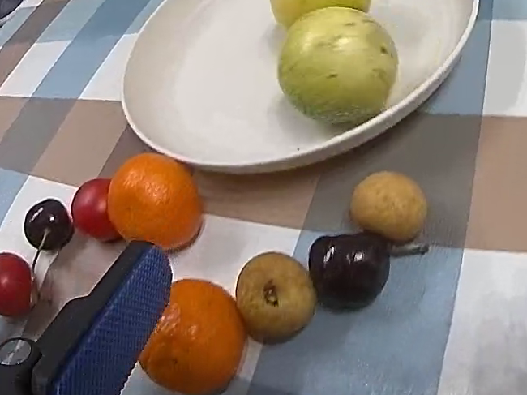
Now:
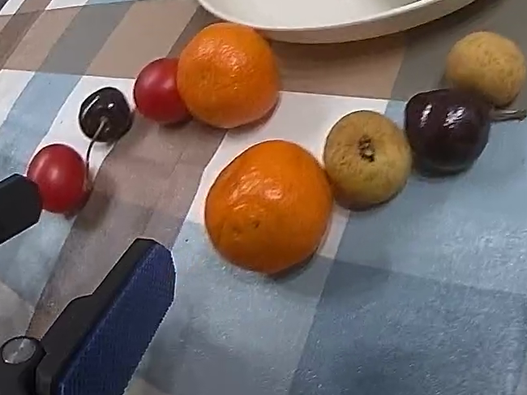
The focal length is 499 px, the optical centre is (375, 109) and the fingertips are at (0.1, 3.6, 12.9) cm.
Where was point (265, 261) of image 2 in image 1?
[187, 387]
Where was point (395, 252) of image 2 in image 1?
[303, 378]
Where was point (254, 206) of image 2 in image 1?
[173, 344]
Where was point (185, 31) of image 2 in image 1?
[118, 146]
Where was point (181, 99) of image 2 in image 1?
[112, 224]
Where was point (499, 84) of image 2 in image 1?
[397, 228]
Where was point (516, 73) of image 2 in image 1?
[415, 217]
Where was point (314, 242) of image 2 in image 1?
[231, 370]
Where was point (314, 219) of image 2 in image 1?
[228, 352]
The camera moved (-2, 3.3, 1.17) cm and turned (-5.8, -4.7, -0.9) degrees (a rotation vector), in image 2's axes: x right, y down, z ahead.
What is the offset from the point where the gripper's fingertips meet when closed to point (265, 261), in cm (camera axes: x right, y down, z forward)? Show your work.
In image 1: (187, 387)
Lens distortion: too large to triangulate
Depth ≈ 14.7 cm
Right of the camera ≈ -3.4 cm
Down from the camera ≈ 4.7 cm
From the fingertips = (right, down, depth) - fingertips = (-3.4, 4.7, 14.7) - (0.1, 3.6, 12.9) = (-3.5, 1.1, 1.8) cm
Is that point where the fingertips would close? maybe
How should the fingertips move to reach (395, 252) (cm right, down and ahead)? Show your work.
In image 1: (303, 378)
Lens distortion: too large to triangulate
Depth ≈ 16.0 cm
Right of the camera = (x - centre x) · depth / focal length = (395 - 375) · 16.0 / 499 = 0.6 cm
Down from the camera = (y - centre y) · depth / focal length = (252 - 109) · 16.0 / 499 = 4.6 cm
From the fingertips = (right, down, depth) - fingertips = (0.6, 4.6, 16.0) - (0.1, 3.6, 12.9) = (0.5, 1.0, 3.1) cm
Is that point where the fingertips would close? no
